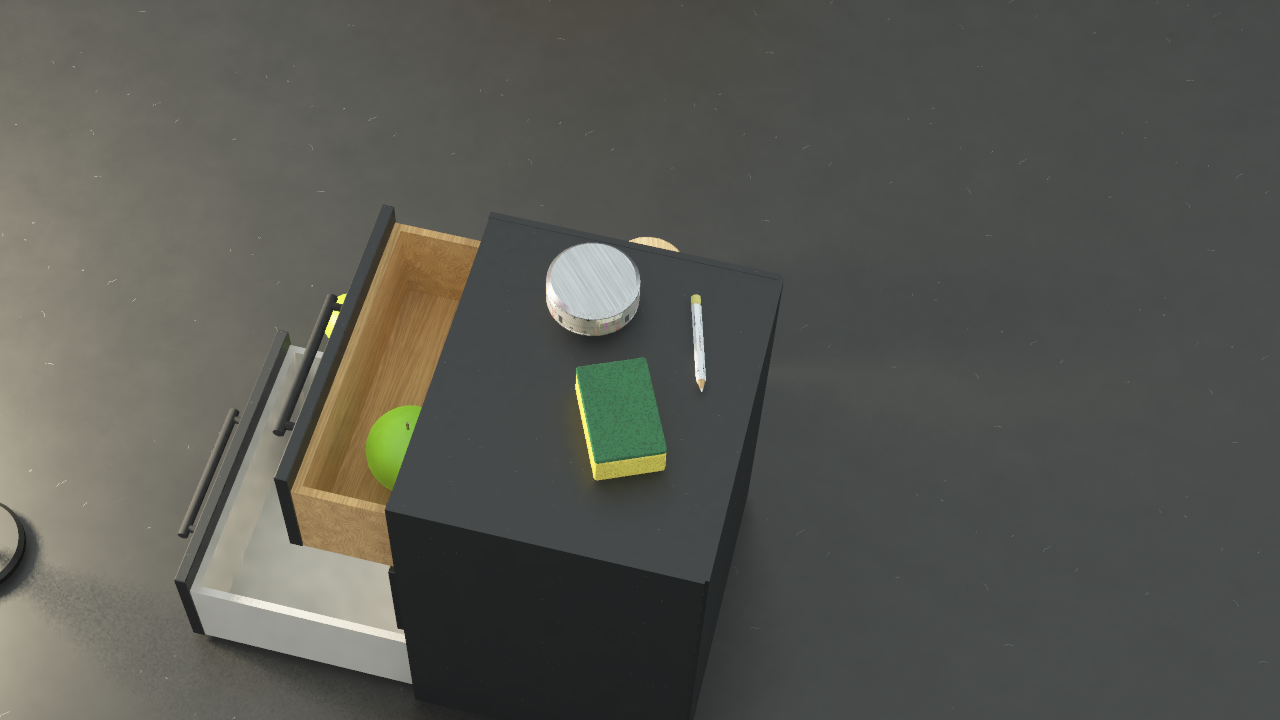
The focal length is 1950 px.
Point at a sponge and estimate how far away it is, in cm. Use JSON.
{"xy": [620, 419], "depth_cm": 167.1}
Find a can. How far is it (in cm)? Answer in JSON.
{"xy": [593, 289], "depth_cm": 174.4}
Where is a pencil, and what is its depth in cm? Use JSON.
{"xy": [698, 341], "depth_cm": 175.0}
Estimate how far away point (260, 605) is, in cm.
193.2
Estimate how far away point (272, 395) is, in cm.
206.4
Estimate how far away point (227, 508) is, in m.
1.989
